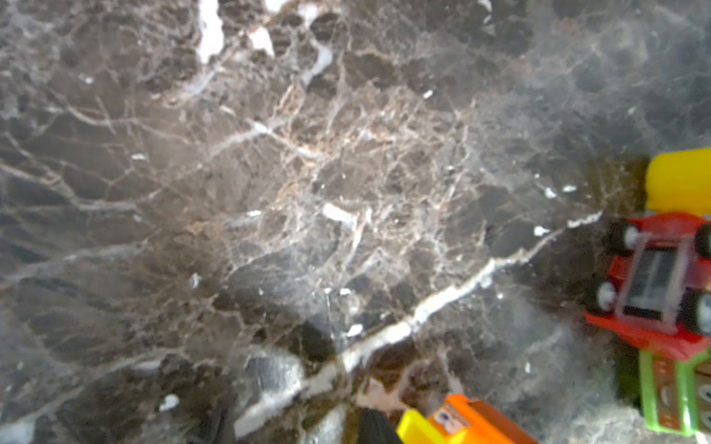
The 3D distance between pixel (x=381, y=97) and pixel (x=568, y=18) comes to 3.2 inches.
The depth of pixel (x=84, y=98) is 3.0 inches.
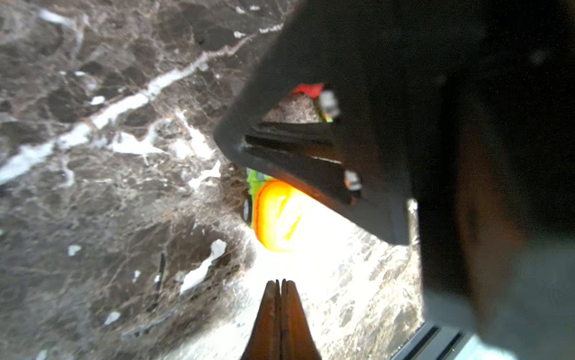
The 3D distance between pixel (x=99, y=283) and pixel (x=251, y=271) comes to 2.8 inches.
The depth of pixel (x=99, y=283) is 3.6 inches.
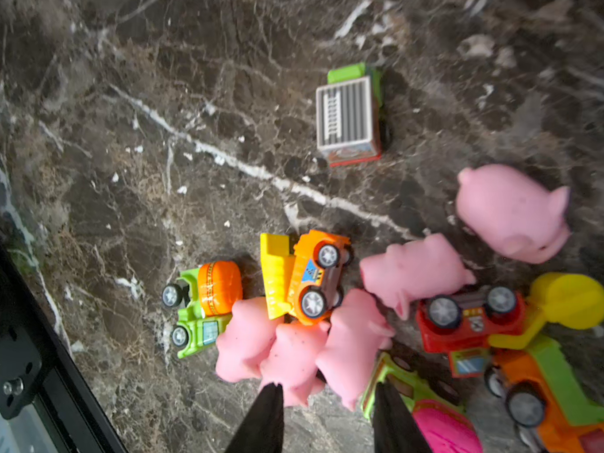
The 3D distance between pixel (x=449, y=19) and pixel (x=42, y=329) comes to 14.6 inches.
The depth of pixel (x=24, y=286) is 11.3 inches.
